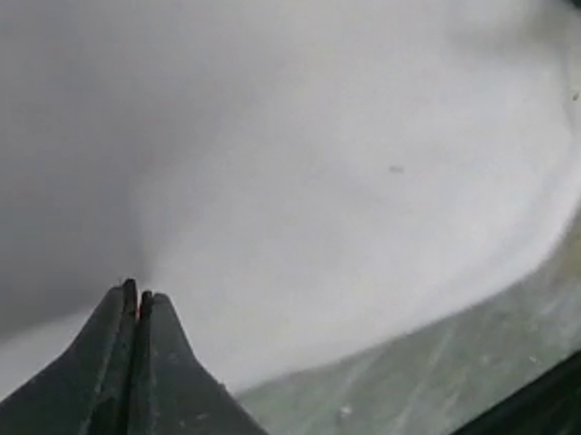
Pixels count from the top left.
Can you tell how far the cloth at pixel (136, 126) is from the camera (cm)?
Its depth is about 16.1 cm.

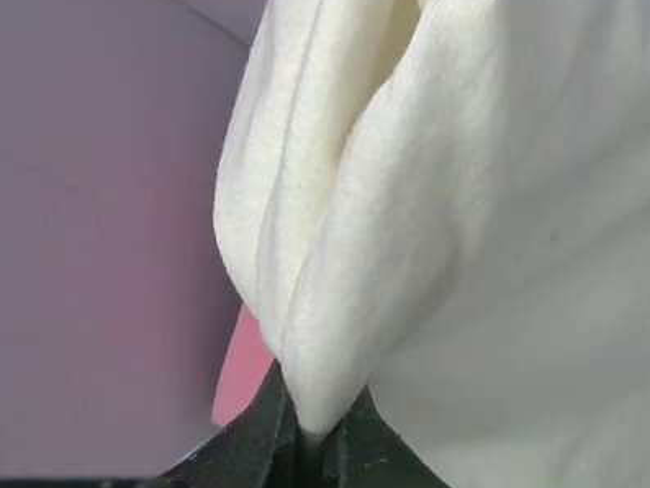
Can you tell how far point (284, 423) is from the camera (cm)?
Its depth is about 10.0 cm.

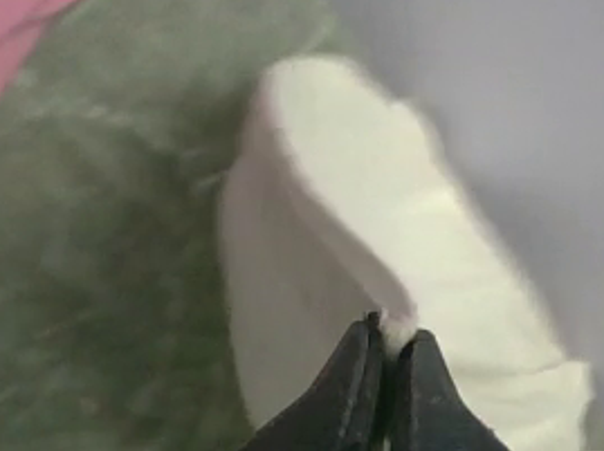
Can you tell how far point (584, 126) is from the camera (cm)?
Its depth is about 52.9 cm.

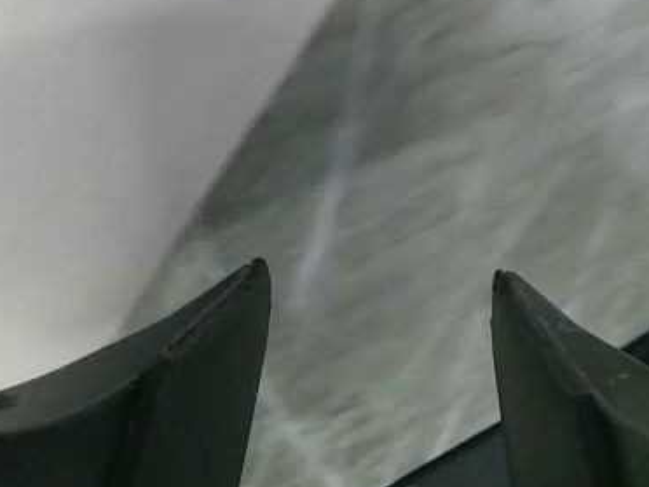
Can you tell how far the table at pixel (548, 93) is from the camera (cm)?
Its depth is about 19.9 cm.

